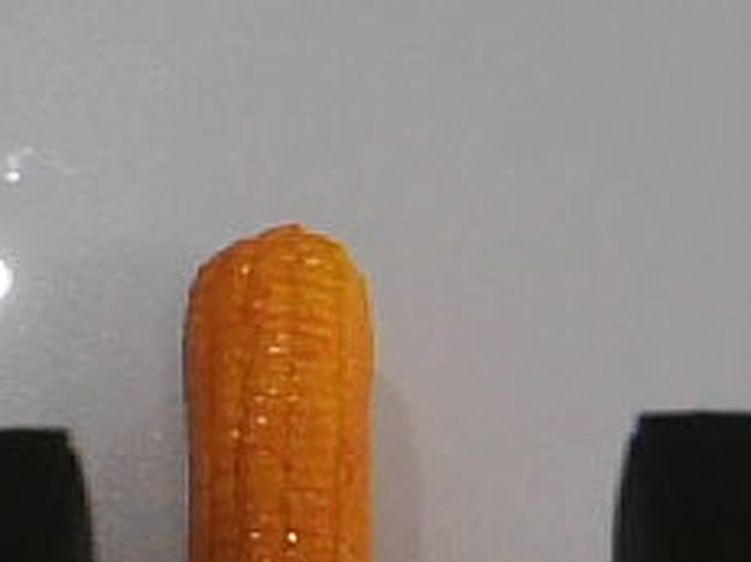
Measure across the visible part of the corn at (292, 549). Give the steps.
Real size ≈ 3.7 cm
Edge pixels: (190, 549), (368, 549)
Apparent size = 368 - 190 = 178 px
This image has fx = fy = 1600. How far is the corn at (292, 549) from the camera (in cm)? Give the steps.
Depth = focal length * real size / apparent size = 1600 * 3.7 / 178 = 33.3 cm
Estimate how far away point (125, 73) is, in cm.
45.1
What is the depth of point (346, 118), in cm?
44.1
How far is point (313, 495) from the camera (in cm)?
33.3
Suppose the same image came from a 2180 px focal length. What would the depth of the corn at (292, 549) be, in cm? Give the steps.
Depth = focal length * real size / apparent size = 2180 * 3.7 / 178 = 45.3 cm
